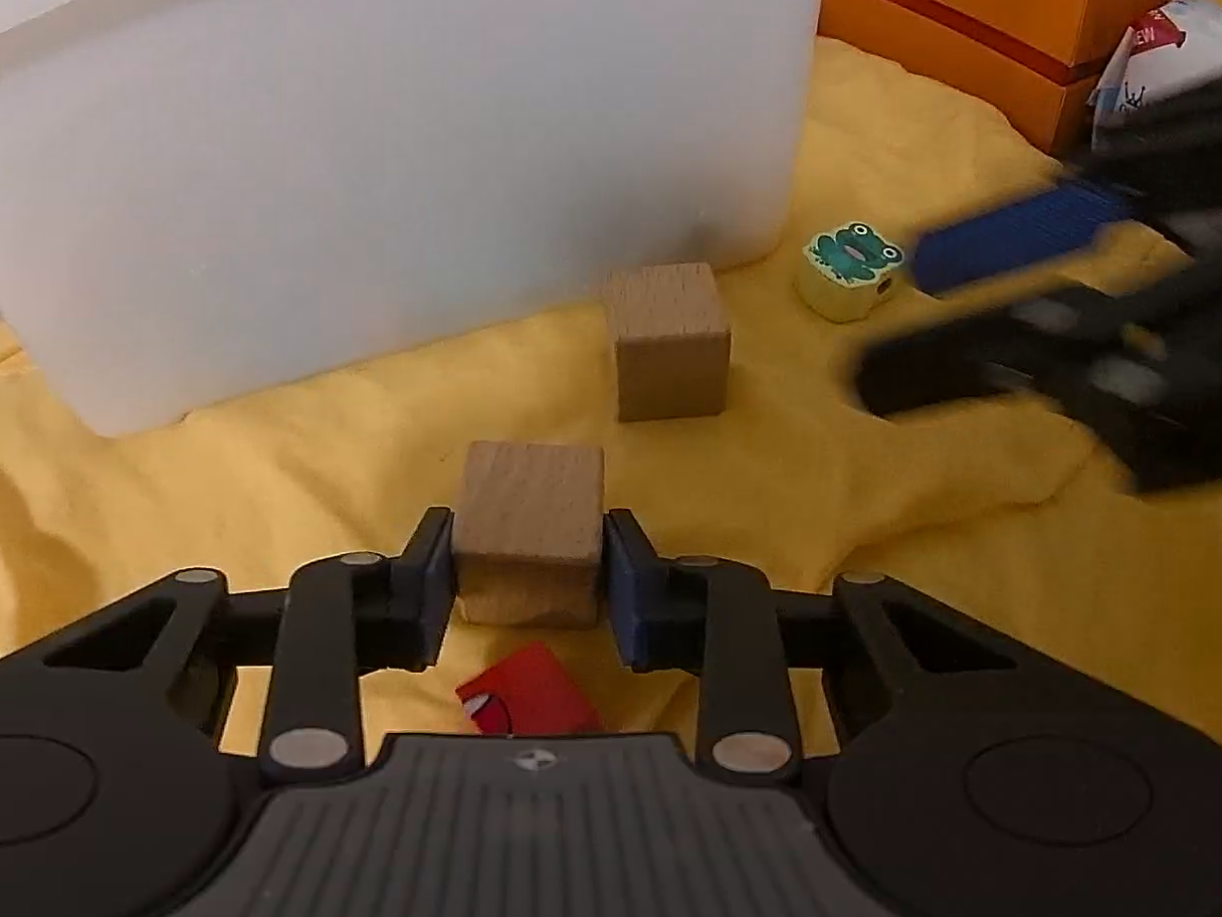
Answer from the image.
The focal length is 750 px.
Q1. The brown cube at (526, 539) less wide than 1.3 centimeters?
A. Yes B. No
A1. B

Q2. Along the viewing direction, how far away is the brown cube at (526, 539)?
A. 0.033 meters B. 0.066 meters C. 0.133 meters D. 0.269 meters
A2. C

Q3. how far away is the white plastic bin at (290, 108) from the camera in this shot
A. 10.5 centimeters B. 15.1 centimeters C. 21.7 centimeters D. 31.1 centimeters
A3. B

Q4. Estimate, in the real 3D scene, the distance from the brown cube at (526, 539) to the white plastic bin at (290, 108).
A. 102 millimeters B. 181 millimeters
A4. A

